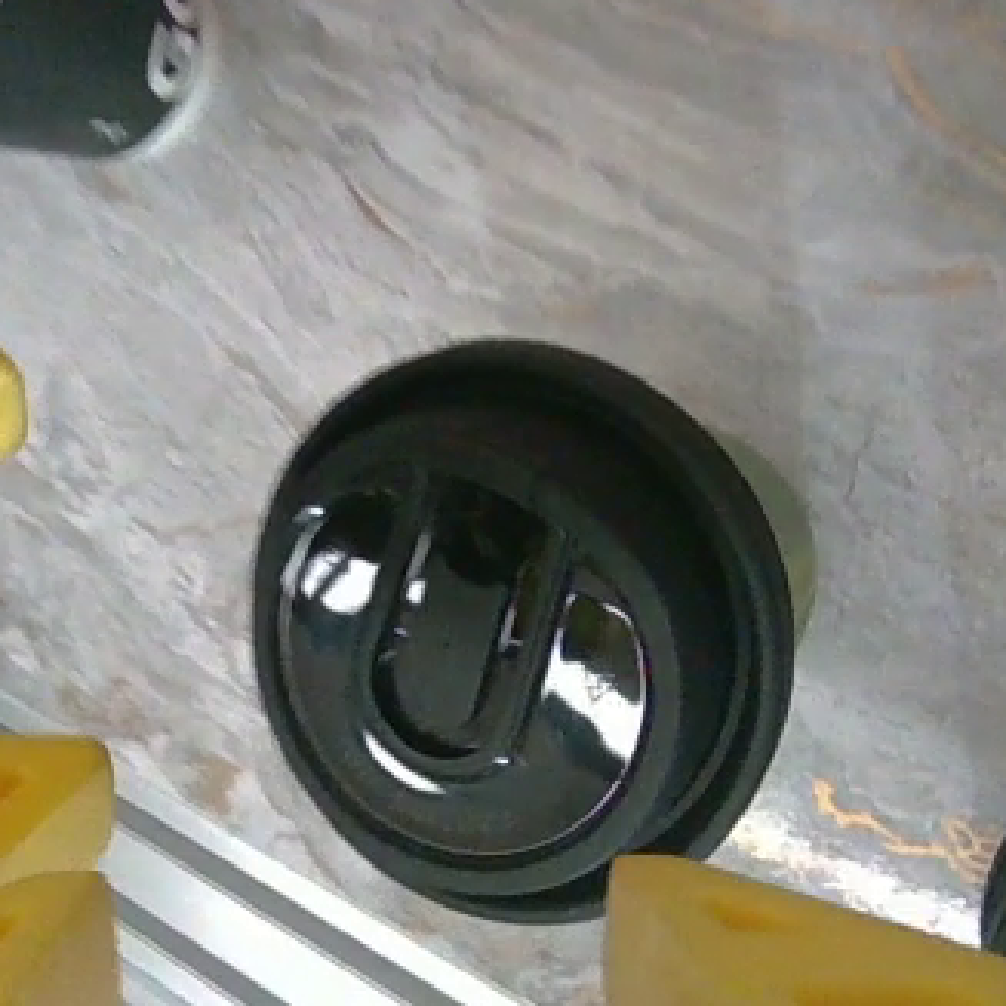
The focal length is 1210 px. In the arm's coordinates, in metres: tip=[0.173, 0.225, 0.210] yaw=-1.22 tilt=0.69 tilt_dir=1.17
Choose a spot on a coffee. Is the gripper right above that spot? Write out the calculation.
Coffee: pixel (524, 626)
Where the gripper would land: (659, 731)
Gap right in the picture ~ -0.019 m
Gap up in the picture ~ 0.013 m
Picture right, in the arm's axes = (cos(yaw), sin(yaw)) = (cos(-1.22), sin(-1.22)) = (0.344, -0.939)
Picture up, in the arm's axes = (-sin(yaw), cos(yaw)) = (0.939, 0.344)
Move = gap right * picture right + gap up * picture up = -0.019 * (0.344, -0.939) + 0.013 * (0.939, 0.344) = (0.006, 0.022) m
Goal = tip + move = (0.173, 0.225) + (0.006, 0.022) = (0.179, 0.247) m
Distance to move = sqrt(0.006**2 + 0.022**2) = 0.023 m
Lined up (within 0.02 m)? 0.023 >= 0.02, so no
